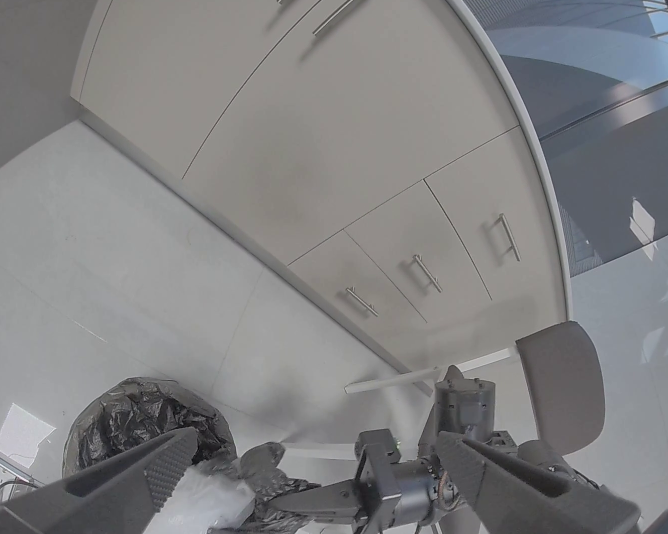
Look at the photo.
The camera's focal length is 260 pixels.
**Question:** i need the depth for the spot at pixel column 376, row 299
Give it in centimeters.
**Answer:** About 81 cm.

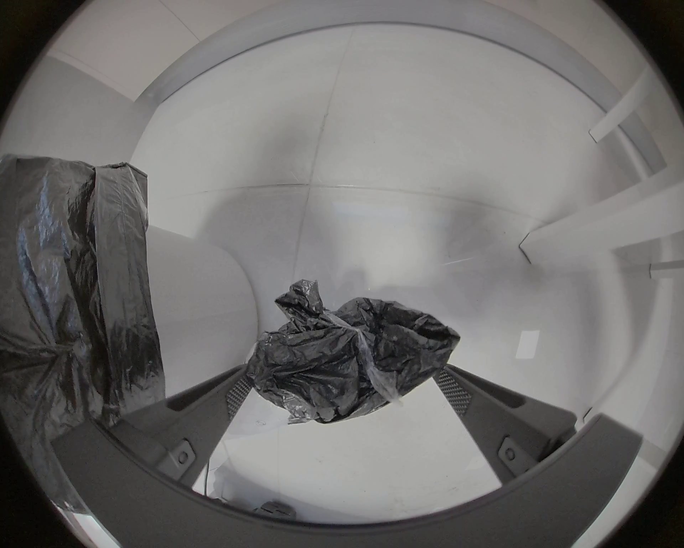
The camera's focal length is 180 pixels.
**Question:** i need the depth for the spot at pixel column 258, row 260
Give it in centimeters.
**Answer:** About 20 cm.

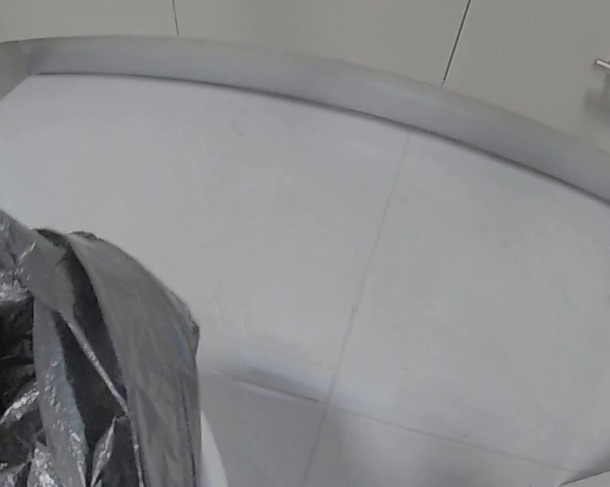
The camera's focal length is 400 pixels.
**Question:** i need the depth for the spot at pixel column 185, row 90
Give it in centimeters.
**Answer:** About 69 cm.

